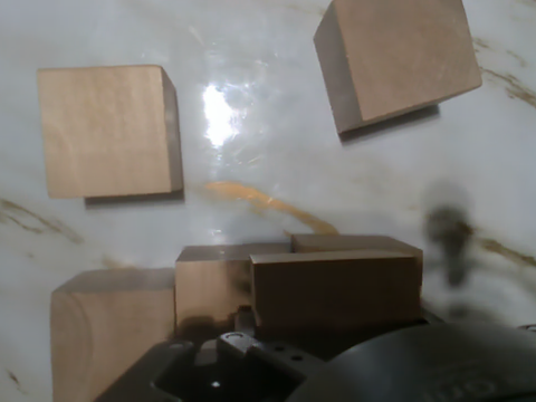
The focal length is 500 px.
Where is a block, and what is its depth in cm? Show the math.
Position in the image: (108, 105)
Endpoints: (105, 67), (114, 195)
Span in the image = √((114 - 105)² + (195 - 67)²) = 128 px
Actual span ≈ 6.0 cm
Depth = focal length · actual span / span in the image = 500 · 6.0 / 128 = 23.4 cm
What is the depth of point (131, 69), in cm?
23.6
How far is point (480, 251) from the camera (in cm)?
30.3
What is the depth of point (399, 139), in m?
0.298
